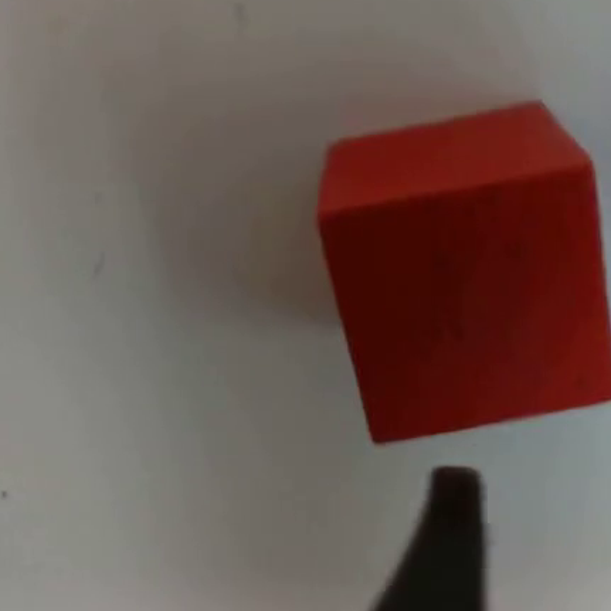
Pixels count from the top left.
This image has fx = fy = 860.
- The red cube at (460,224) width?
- 4.8 cm
